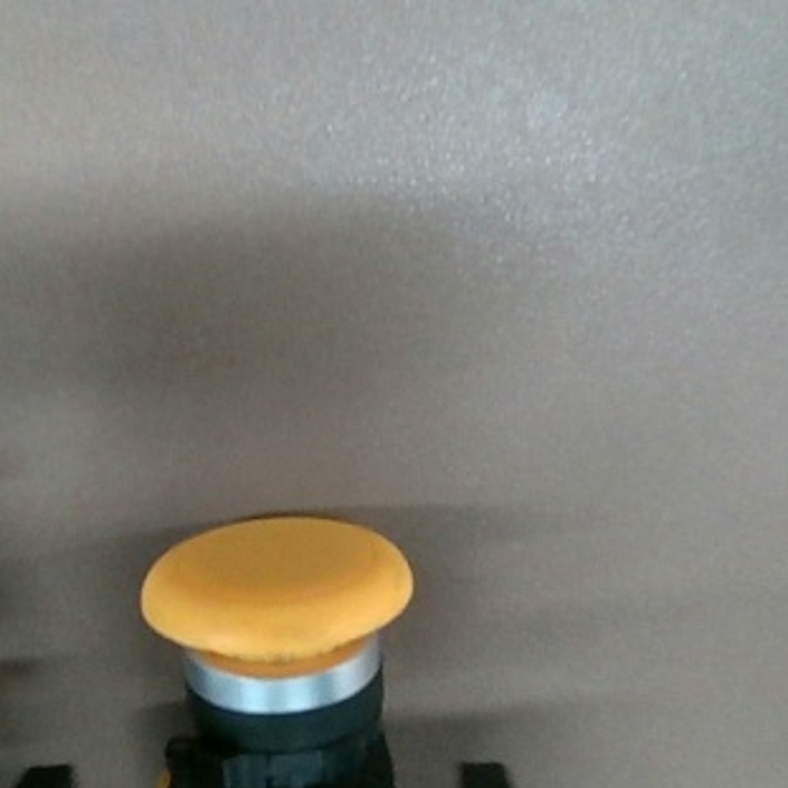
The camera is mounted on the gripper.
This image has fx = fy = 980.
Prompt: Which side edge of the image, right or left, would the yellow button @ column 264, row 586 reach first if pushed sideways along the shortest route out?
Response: left

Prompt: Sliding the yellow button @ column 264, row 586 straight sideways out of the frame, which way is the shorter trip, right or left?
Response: left

